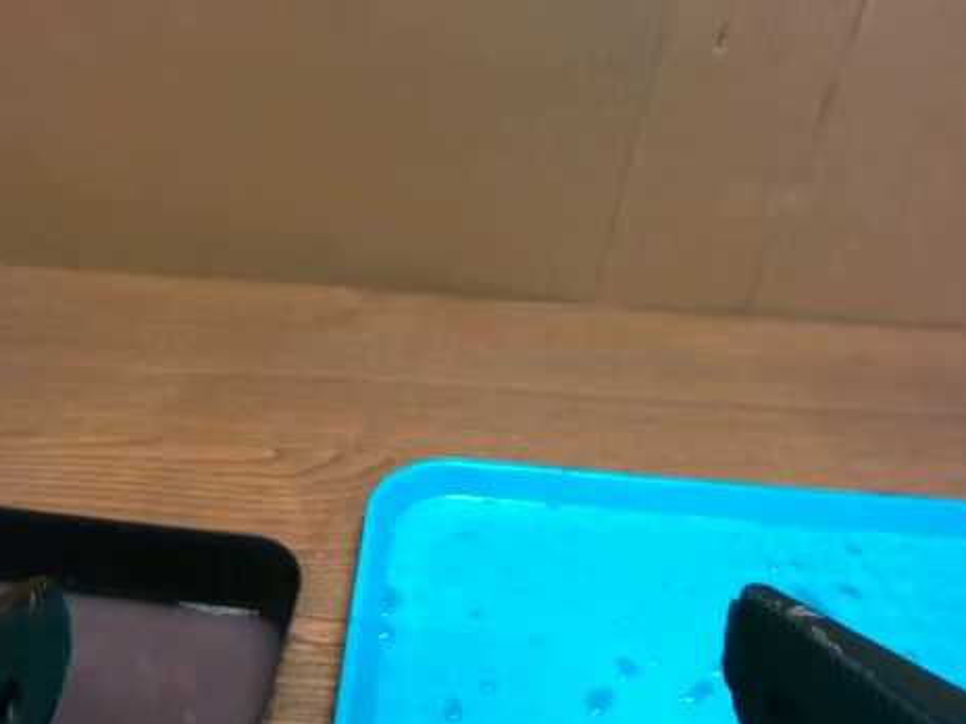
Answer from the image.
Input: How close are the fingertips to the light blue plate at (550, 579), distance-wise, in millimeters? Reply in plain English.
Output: 248 millimeters in a straight line.
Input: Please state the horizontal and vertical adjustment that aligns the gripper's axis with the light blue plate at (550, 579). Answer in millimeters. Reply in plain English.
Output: The gripper should go 74 millimeters right and 157 millimeters down.
